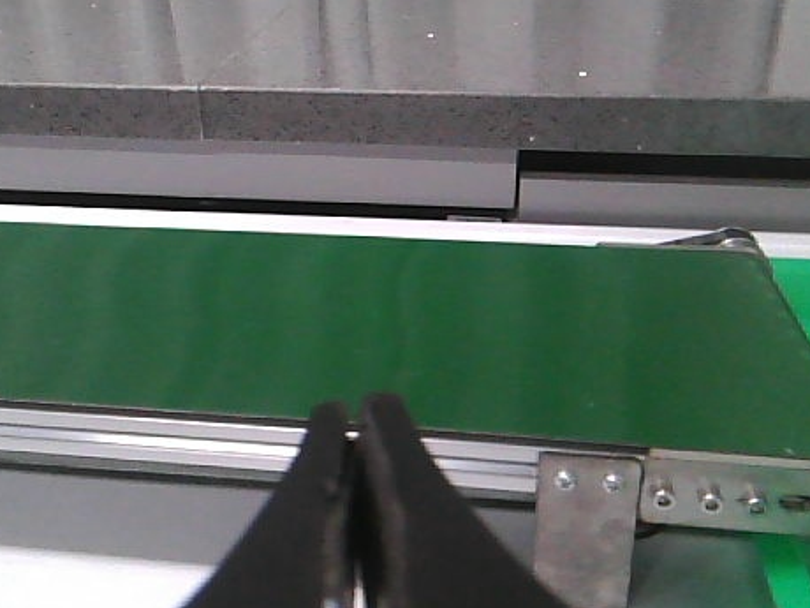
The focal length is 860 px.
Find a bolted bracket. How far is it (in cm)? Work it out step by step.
Location: (587, 490)
Endpoints: (535, 527), (633, 536)
Span in pixels = sqrt((633 - 535)^2 + (536 - 527)^2) = 98 px
True span ≈ 3.3 cm
Depth = focal length * true span / span in pixels = 860 * 3.3 / 98 = 29.0 cm
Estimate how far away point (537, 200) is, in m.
0.615
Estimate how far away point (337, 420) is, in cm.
10.5
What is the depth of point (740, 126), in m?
0.554
